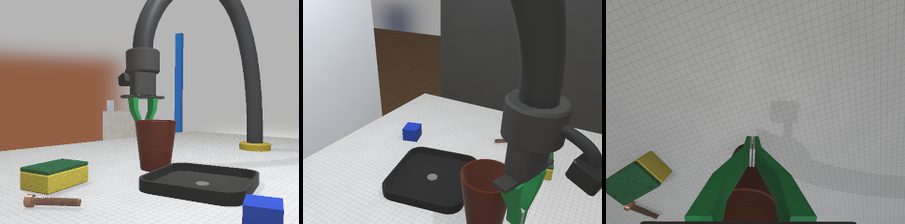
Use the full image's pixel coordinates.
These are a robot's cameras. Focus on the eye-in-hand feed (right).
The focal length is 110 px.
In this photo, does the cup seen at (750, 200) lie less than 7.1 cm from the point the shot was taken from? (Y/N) N.
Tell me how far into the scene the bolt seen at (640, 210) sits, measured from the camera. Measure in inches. 9.1
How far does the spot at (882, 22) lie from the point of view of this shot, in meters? 0.149
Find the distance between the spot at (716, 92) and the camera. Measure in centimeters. 17.2
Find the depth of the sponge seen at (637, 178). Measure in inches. 7.0
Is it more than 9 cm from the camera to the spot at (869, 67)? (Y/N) Y.
